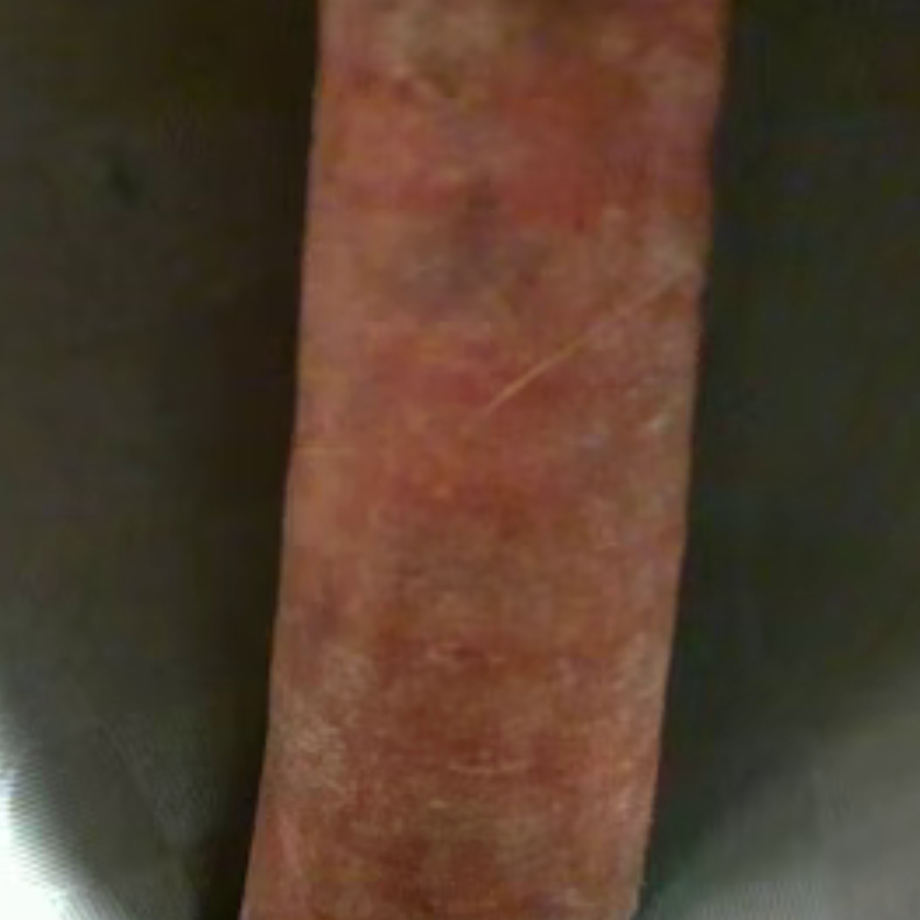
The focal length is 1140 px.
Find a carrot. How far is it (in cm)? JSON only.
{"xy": [512, 96], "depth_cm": 5.6}
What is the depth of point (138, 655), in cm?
7.9
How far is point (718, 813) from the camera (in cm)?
9.5
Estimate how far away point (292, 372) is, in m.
0.071
